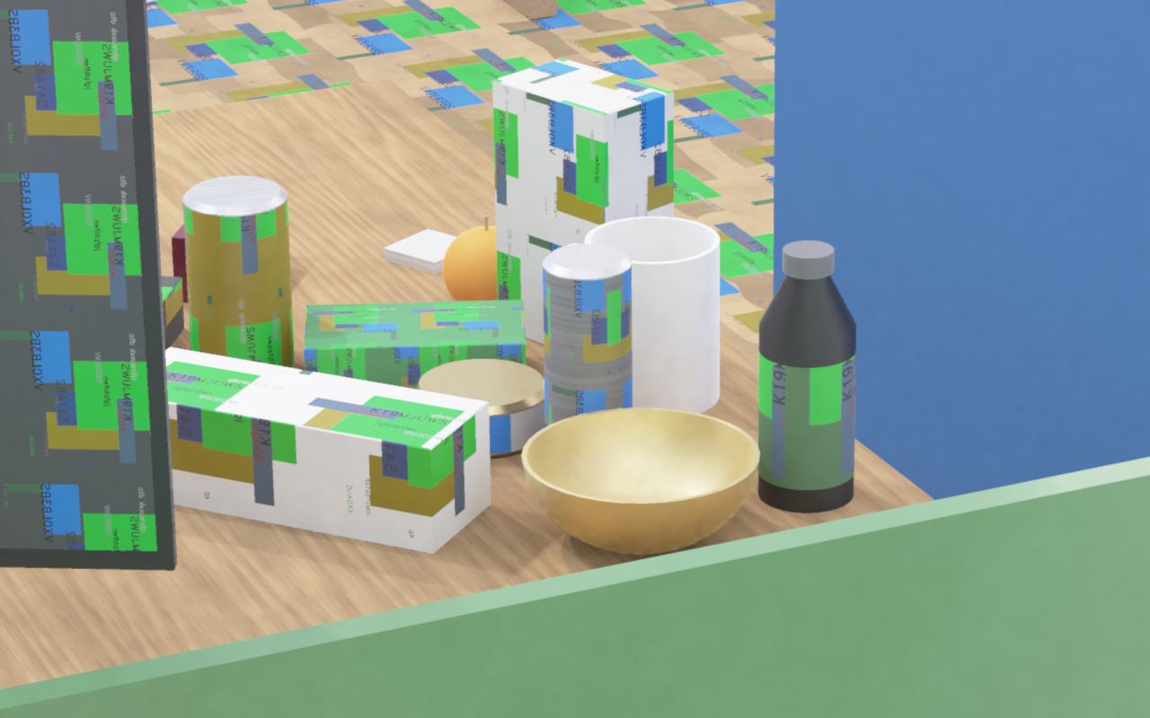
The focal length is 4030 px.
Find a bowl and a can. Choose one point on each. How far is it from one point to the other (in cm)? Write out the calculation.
Bowl: pixel (641, 477), depth: about 240.0 cm
Can: pixel (587, 330), depth: about 239.4 cm
Gap in the image plane: about 9.3 cm
Depth gap = 240.0 - 239.4 = 0.6 cm
Distance = sqrt(gap in the image plane^2 + depth gap^2) = sqrt(9.3^2 + 0.6^2) = 9.3 cm
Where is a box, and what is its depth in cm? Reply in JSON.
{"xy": [325, 451], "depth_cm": 234.2}
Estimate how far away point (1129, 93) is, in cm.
278.5
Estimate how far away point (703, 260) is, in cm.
248.7
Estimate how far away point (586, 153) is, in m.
2.550
